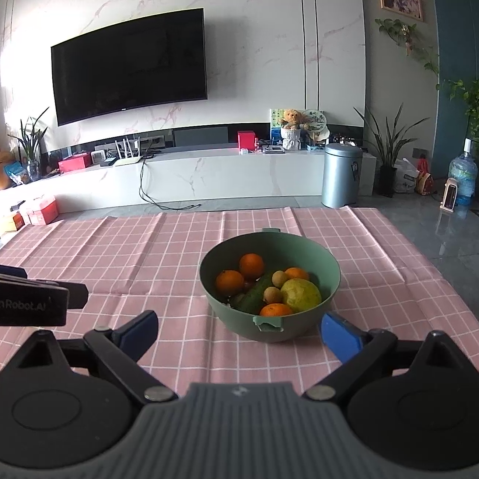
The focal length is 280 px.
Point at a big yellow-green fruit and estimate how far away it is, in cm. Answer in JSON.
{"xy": [301, 295], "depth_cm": 35.2}
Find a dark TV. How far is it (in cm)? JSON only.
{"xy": [147, 60], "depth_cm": 147.1}
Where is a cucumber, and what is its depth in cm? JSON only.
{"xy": [252, 303], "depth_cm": 35.8}
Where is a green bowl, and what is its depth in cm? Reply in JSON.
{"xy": [282, 251], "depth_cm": 45.6}
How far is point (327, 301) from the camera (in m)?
0.311
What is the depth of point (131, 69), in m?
1.492
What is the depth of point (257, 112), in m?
1.815
